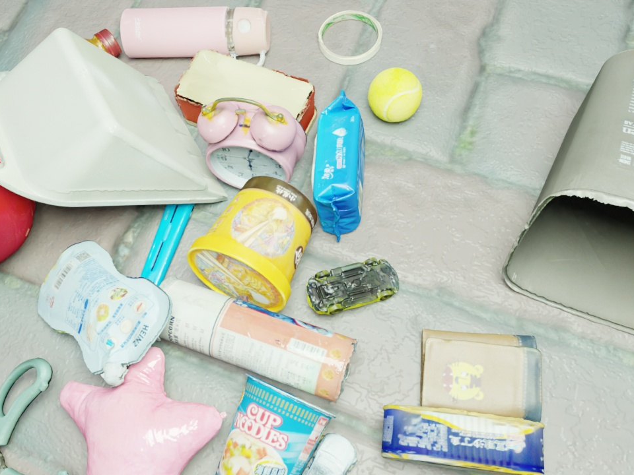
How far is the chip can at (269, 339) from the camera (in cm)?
64.1
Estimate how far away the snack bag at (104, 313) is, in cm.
65.4
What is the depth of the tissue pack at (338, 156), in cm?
70.1
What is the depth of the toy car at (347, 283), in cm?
67.1
